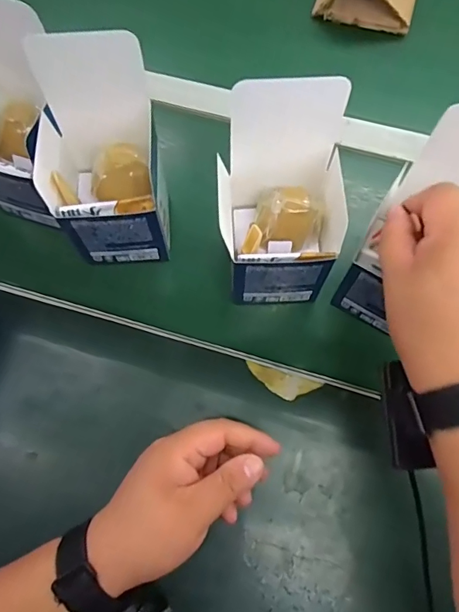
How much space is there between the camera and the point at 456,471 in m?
0.24

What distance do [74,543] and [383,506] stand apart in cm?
23.9

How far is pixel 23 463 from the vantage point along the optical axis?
37.7cm

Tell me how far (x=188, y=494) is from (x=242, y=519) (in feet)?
0.30

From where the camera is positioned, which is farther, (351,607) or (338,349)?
(338,349)

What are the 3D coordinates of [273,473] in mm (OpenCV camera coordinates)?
(38, 143, 383)

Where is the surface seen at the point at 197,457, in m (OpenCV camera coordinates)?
(-0.023, 0.106, 0.317)

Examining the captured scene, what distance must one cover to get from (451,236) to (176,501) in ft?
0.77

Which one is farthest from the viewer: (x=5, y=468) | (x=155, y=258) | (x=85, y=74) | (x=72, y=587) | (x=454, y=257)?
(x=155, y=258)

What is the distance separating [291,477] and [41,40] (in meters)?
0.38

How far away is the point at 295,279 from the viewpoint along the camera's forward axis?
37.8 centimetres

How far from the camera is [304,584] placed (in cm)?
35.3

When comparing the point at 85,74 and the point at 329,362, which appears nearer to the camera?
the point at 85,74

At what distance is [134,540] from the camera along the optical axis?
0.29m

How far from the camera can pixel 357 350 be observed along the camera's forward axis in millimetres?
453

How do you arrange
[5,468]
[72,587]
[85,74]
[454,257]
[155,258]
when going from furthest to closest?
1. [155,258]
2. [5,468]
3. [85,74]
4. [72,587]
5. [454,257]

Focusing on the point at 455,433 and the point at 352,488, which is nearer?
the point at 455,433

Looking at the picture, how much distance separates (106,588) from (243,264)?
23.9cm

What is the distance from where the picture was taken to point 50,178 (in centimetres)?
35.7

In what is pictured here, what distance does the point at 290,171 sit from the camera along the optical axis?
1.215 ft

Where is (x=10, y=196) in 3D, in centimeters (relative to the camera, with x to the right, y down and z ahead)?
(-21.1, -10.5, 43.5)

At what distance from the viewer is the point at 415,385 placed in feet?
0.85

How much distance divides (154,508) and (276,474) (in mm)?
126
